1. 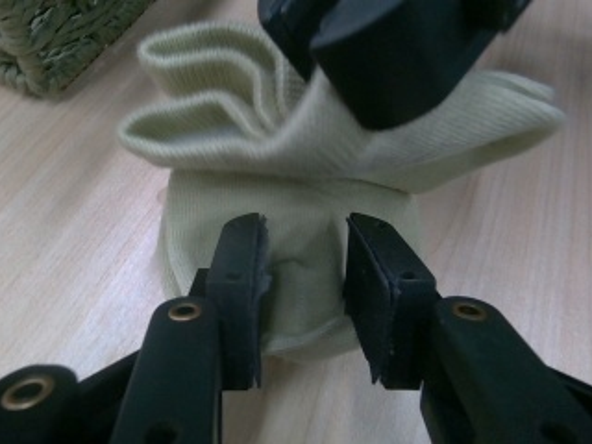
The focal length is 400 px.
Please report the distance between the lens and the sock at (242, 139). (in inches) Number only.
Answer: 2.8
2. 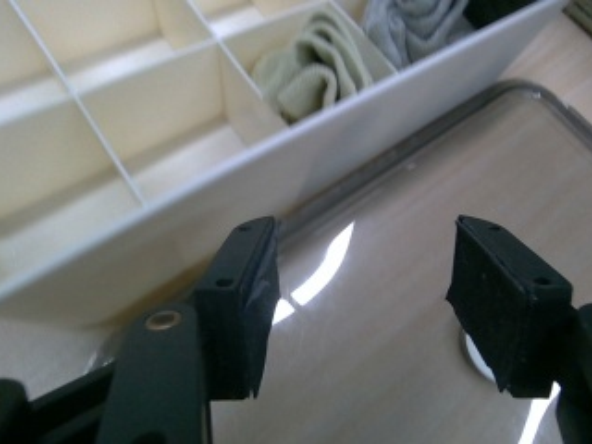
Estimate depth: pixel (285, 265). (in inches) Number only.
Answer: 7.1
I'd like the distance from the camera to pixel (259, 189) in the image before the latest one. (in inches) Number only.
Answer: 3.4
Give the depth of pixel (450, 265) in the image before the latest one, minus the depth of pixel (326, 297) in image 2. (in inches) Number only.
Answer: -1.8
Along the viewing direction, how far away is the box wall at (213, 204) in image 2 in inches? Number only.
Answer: 5.0
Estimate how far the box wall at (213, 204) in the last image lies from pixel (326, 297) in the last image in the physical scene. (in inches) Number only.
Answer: 2.9
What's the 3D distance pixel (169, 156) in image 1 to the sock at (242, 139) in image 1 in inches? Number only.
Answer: 0.6
